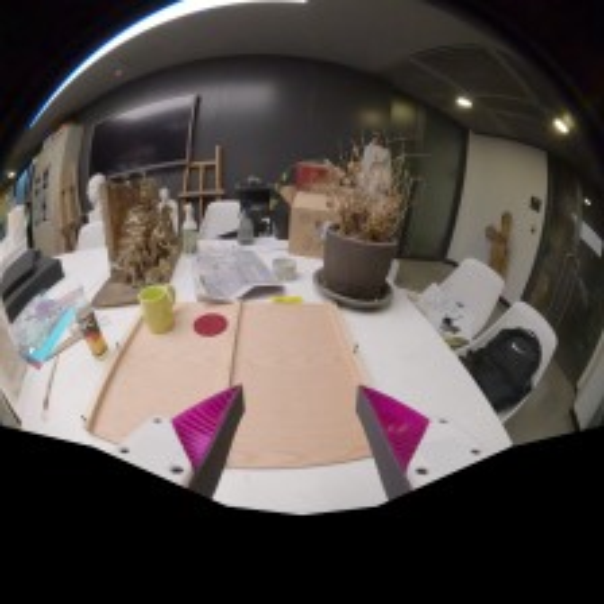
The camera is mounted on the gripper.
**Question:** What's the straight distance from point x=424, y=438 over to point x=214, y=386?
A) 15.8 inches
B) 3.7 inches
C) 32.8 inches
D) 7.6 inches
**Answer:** A)

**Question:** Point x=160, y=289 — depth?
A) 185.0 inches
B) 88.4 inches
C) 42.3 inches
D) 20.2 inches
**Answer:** D)

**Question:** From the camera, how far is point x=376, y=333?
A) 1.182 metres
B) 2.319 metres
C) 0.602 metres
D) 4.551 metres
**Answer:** C)

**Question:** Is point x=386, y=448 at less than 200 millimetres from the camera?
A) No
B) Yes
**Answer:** B)

